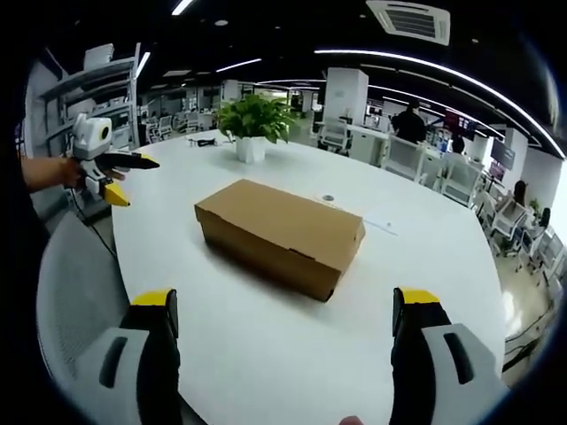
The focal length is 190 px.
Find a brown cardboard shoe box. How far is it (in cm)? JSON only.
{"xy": [302, 243], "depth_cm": 27.6}
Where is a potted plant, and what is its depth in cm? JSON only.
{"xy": [257, 119], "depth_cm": 73.4}
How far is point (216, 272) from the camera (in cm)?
32.4
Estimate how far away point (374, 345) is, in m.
0.208
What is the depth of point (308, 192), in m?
0.626
